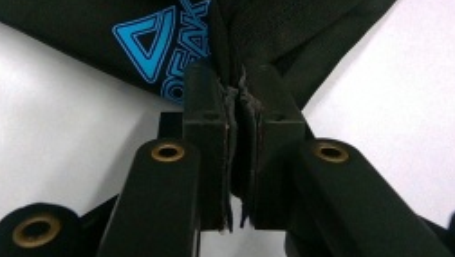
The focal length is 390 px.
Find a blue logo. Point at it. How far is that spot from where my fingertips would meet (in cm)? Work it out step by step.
Where the fingertips would meet: at (223, 104), depth ≈ 11.4 cm
Blue logo: at (145, 37), depth ≈ 11.4 cm
Ahead = object depth − fingertip depth = 11.4 − 11.4 = 0.0 cm
Right of the fingertips ≈ -2.3 cm
Down from the fingertips ≈ -1.9 cm
Straight-line distance = √(ahead² + right² + down²) = √(0.0² + (-2.3)² + (-1.9)²) = 3.0 cm
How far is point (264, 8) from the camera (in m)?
0.125
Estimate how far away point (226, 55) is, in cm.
11.2
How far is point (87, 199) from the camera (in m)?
0.113
